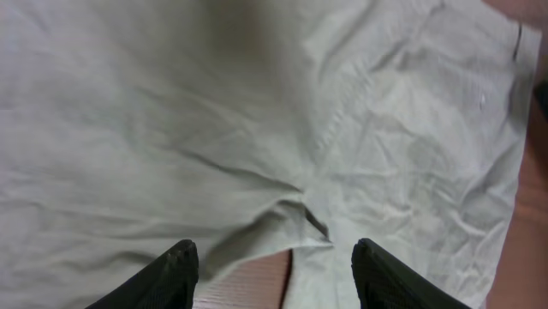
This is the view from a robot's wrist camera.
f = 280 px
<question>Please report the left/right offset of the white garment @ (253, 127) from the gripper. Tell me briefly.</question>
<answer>1.9 cm left or so.</answer>
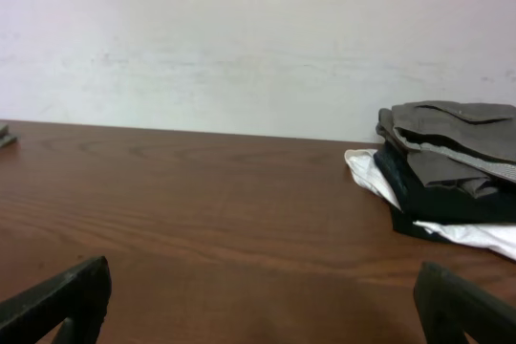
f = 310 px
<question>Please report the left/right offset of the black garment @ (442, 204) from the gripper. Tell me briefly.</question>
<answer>19.8 cm right or so.</answer>
